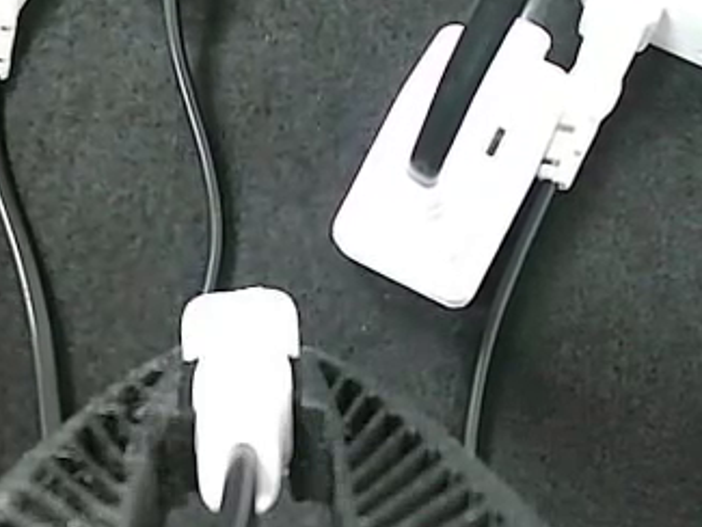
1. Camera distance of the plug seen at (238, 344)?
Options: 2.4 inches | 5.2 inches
5.2 inches
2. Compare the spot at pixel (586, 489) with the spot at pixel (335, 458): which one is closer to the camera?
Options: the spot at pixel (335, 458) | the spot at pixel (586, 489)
the spot at pixel (335, 458)
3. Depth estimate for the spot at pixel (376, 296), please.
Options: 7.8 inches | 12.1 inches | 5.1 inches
7.8 inches
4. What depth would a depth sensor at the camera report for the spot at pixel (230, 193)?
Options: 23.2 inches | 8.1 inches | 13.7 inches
8.1 inches
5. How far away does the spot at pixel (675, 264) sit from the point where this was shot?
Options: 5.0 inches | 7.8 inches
7.8 inches
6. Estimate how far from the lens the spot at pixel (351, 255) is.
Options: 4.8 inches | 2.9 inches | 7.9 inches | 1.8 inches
7.9 inches
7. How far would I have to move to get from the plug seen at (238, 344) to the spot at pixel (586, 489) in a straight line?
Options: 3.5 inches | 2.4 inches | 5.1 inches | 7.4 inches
3.5 inches
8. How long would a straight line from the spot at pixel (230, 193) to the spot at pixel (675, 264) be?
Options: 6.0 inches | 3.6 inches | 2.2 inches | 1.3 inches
3.6 inches
